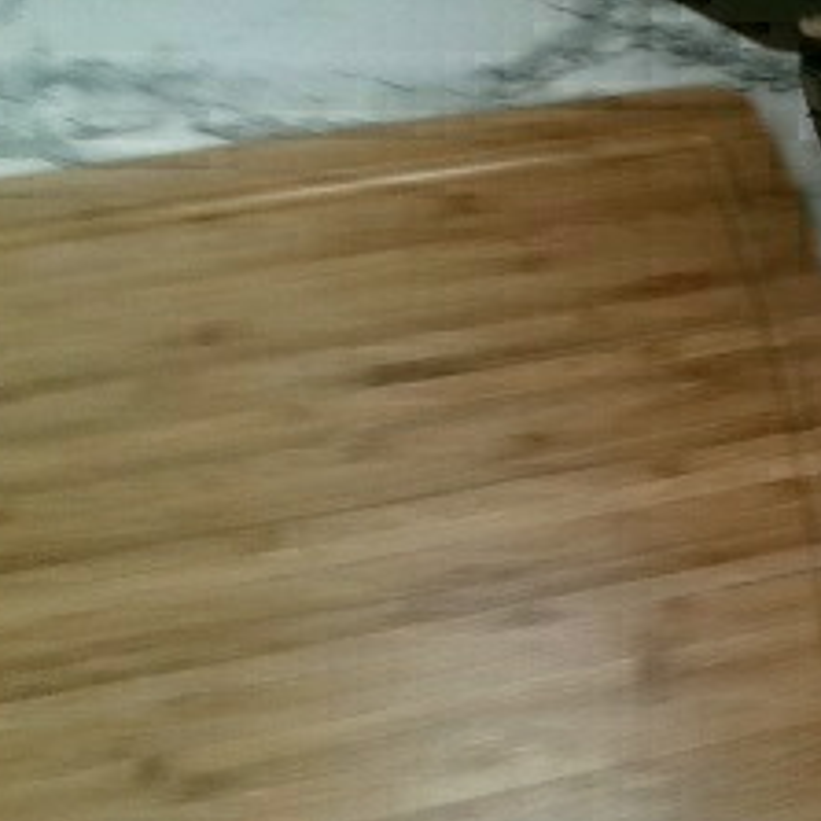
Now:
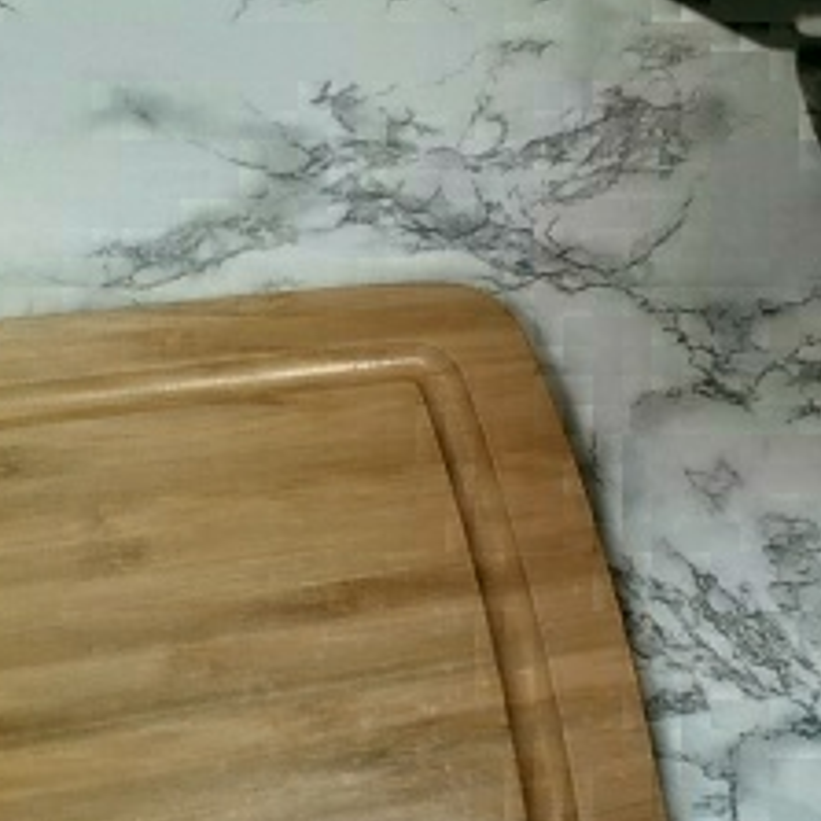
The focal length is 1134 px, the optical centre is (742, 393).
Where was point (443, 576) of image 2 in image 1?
[724, 271]
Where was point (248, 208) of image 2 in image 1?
[567, 40]
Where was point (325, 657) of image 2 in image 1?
[661, 317]
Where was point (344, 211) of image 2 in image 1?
[628, 40]
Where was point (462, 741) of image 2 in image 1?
[741, 366]
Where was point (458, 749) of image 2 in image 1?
[742, 370]
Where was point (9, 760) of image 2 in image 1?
[492, 373]
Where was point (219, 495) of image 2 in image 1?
[587, 223]
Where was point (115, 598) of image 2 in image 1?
[537, 284]
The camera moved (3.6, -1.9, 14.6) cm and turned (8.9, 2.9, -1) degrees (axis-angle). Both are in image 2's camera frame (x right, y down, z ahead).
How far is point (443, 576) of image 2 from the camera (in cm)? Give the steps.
In image 1: (724, 271)
Lens distortion: small
With the camera's turn undone = (724, 271) rotated by (-8.9, -2.9, 1) degrees = (667, 447)
Disparity in x = 667 - 443 = 224 px
Pixels from centre = 667 - 742 = -75 px
Depth = (focal length · move right - pixels from centre · move ahead) / disparity = (1134 · 3.6 - (-75) · 14.6) / 224 = (4082.4 - (-1095)) / 224 = 5177.4 / 224 = 23.1 cm
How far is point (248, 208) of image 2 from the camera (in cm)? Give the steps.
In image 1: (567, 40)
Lens distortion: small
With the camera's turn undone = (567, 40) rotated by (-8.9, -2.9, 1) degrees = (519, 220)
Disparity in x = 519 - 248 = 271 px
Pixels from centre = 519 - 742 = -223 px
Depth = (focal length · move right - pixels from centre · move ahead) / disparity = (1134 · 3.6 - (-223) · 14.6) / 271 = (4082.4 - (-3255.8)) / 271 = 7338.2 / 271 = 27.1 cm
